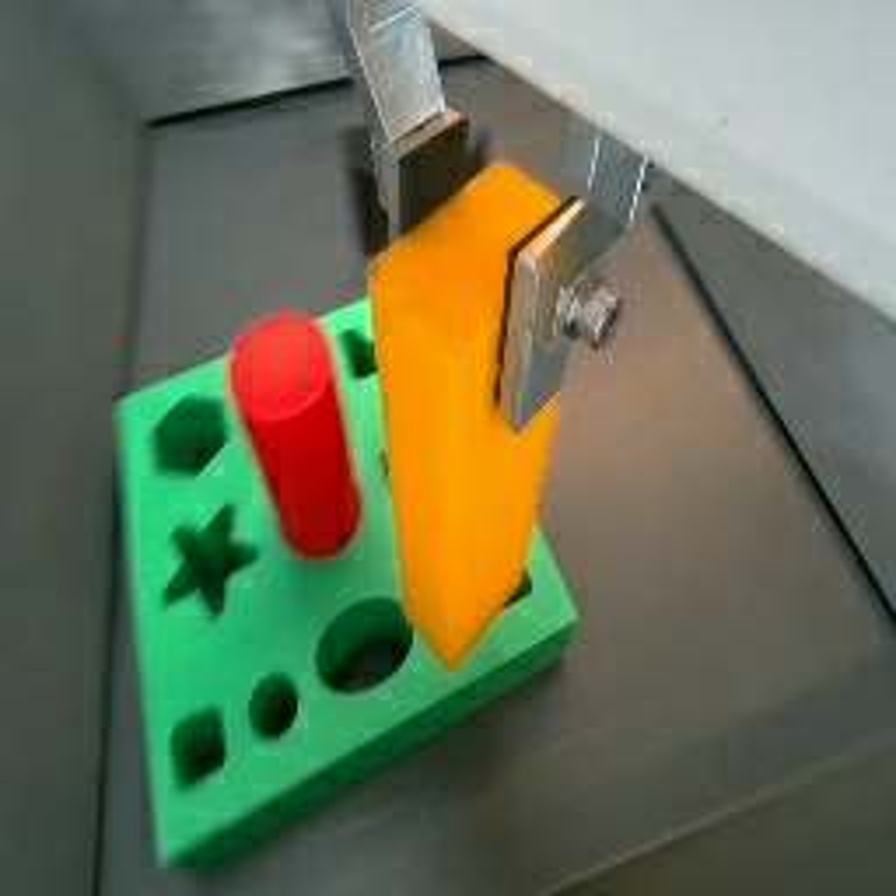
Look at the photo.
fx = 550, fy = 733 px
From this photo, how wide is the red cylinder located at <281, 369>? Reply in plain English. Probably around 40 millimeters.
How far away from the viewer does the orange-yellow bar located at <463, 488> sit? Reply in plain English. It's 159 millimeters away.
